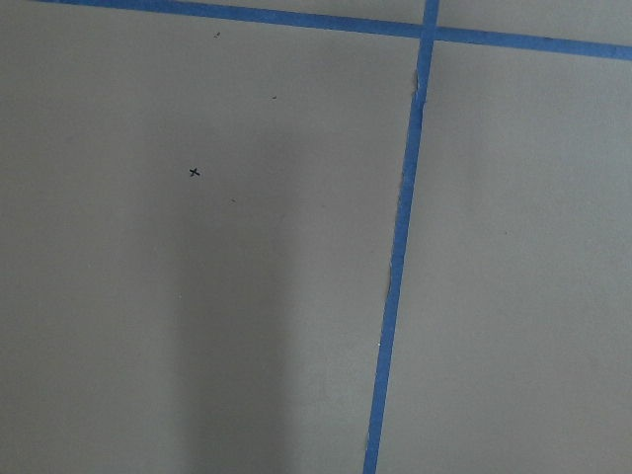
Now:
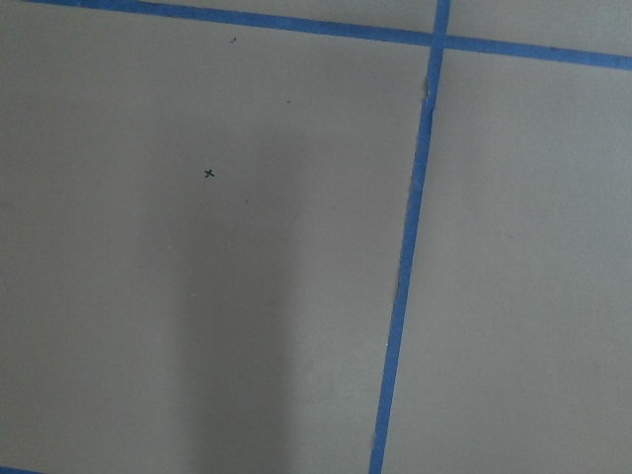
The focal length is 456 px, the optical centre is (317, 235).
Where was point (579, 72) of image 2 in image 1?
[573, 63]
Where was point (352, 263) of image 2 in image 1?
[342, 262]
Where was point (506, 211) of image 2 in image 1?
[499, 207]
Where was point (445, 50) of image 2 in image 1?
[436, 42]
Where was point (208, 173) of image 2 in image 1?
[193, 172]
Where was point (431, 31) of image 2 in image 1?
[420, 22]
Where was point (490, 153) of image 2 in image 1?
[482, 148]
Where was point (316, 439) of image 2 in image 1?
[309, 442]
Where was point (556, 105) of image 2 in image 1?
[550, 97]
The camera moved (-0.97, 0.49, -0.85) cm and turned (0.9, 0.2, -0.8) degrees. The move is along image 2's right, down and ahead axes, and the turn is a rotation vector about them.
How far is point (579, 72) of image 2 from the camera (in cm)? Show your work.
Match in image 1: (573, 63)
Lens distortion: small
Corrected for the turn = (573, 63) rotated by (-0.9, -0.2, 0.8) degrees = (572, 75)
Disparity in x = 572 − 579 = -7 px, too small to triangulate
Depth ≈ 35.1 cm
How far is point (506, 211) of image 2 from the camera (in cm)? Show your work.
Match in image 1: (499, 207)
Lens distortion: small
Corrected for the turn = (499, 207) rotated by (-0.9, -0.2, 0.8) degrees = (497, 217)
Disparity in x = 497 − 506 = -9 px, too small to triangulate
Depth ≈ 36.1 cm
